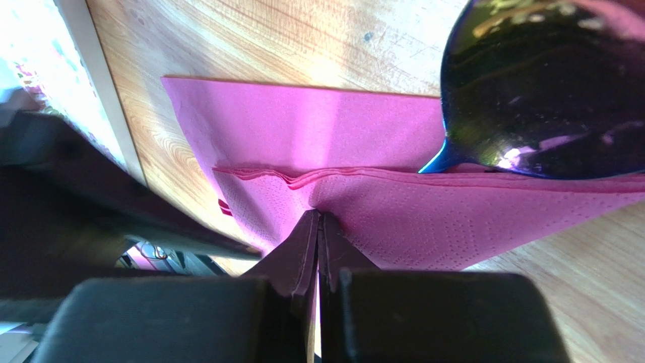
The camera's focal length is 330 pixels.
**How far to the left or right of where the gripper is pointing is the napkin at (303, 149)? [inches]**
Left by 0.2 in

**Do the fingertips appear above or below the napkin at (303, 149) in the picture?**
Below

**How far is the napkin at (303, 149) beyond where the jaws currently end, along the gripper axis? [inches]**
0.4 in

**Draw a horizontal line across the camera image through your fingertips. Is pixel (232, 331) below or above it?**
Below

